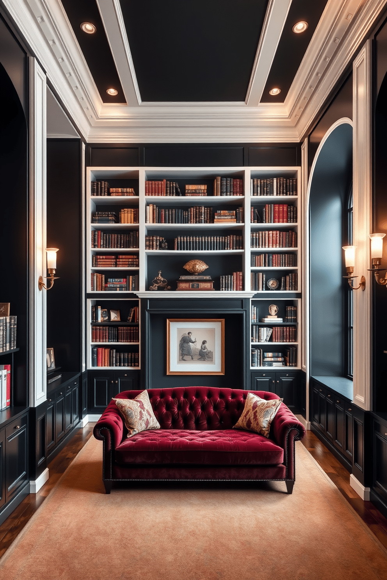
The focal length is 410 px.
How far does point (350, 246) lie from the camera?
138 inches

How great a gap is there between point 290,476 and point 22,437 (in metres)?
2.26

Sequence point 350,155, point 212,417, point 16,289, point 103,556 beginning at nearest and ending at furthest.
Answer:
point 103,556 < point 16,289 < point 212,417 < point 350,155

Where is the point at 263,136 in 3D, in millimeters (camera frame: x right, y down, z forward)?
(972, -2131, 5625)

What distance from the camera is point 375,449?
10.5ft

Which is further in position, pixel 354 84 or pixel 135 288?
pixel 135 288

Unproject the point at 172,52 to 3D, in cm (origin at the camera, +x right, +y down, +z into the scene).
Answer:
(-22, -242, 413)

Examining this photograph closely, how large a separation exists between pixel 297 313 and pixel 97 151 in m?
3.61

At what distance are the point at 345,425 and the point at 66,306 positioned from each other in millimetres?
3597

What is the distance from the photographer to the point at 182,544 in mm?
2691

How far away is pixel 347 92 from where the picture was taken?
386cm

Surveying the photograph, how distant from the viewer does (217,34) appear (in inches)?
152

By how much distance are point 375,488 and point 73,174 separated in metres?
4.85

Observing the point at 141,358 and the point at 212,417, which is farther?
the point at 141,358

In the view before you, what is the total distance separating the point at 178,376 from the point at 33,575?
11.5ft

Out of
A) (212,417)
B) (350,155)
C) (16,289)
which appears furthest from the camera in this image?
(350,155)

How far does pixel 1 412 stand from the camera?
3.24 metres

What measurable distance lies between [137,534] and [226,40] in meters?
4.35

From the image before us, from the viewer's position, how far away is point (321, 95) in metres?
4.51

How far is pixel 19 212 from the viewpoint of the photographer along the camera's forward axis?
3463mm

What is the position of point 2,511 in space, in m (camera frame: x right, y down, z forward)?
(-1.38, 1.60, 2.93)

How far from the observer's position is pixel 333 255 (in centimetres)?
527
